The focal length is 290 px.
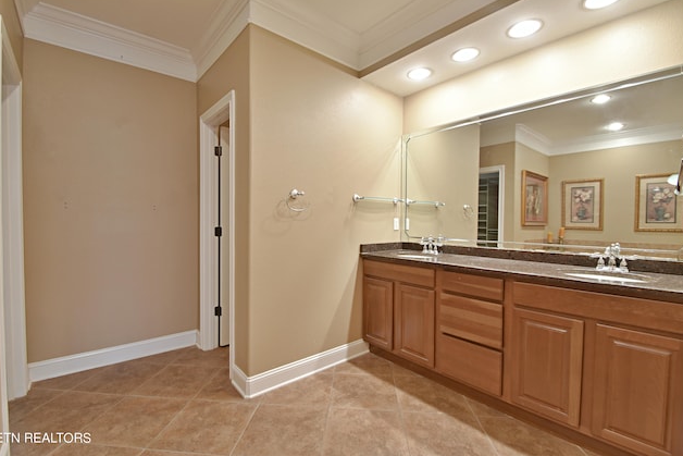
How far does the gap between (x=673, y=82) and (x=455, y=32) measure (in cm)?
126

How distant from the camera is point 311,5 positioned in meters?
2.06

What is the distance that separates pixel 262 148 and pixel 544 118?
2.02 metres

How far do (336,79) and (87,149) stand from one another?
209cm

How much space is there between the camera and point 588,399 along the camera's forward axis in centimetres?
145

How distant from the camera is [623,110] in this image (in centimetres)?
178

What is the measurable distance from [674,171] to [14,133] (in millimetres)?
4106

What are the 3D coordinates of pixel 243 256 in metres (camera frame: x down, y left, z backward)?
(0.20, 0.68, -2.01)

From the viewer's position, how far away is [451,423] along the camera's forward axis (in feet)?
5.63

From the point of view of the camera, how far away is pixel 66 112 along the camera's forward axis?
7.32ft

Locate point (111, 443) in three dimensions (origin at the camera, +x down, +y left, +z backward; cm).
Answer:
(114, 122, -154)

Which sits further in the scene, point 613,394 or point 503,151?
point 503,151

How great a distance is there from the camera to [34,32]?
2099 millimetres

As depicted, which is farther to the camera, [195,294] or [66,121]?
[195,294]

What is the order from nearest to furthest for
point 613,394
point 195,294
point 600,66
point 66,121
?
point 613,394 → point 600,66 → point 66,121 → point 195,294

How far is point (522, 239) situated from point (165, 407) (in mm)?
2747

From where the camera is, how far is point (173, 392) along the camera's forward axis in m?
2.01

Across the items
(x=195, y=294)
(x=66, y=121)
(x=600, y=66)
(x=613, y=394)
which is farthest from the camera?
(x=195, y=294)

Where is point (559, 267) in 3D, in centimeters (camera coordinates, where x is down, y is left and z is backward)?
(26, -144, -191)

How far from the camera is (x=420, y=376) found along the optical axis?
227 centimetres

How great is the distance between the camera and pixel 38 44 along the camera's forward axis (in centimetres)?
212

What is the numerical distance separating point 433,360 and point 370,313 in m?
0.67
